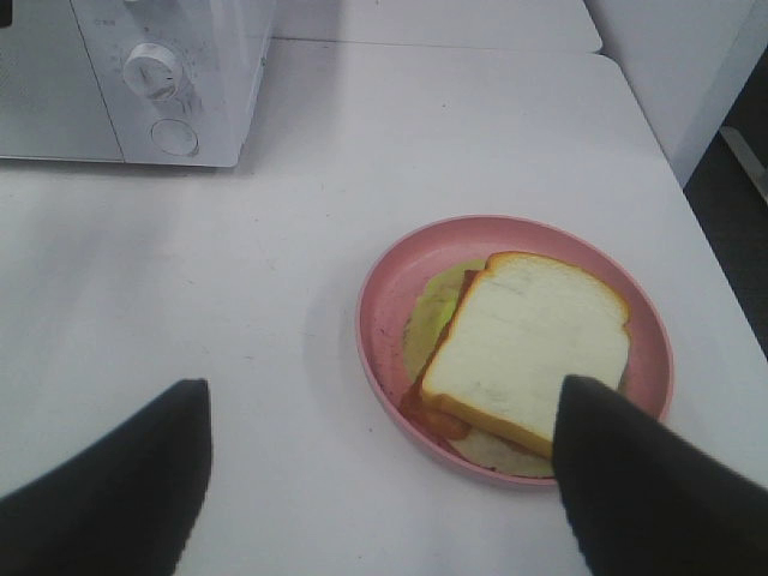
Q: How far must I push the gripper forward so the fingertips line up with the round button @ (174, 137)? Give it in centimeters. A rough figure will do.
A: About 39 centimeters, forward only.
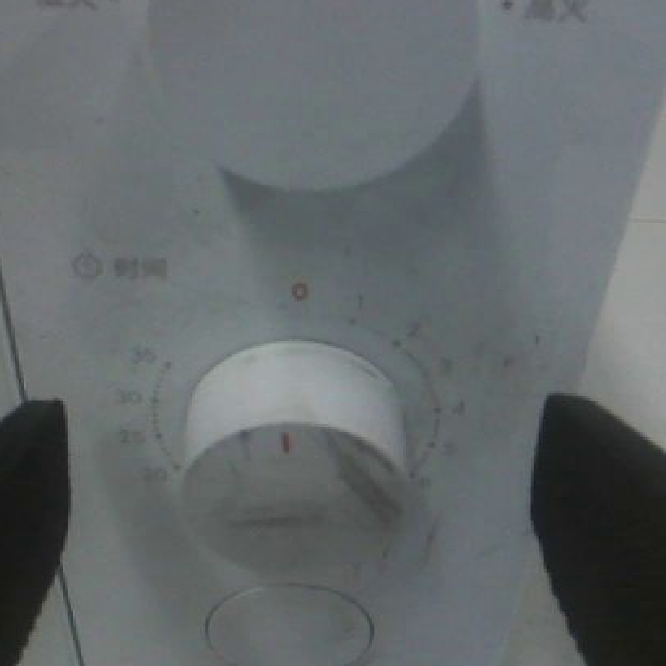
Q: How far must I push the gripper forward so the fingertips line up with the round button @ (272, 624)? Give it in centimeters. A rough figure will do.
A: About 3 centimeters, forward only.
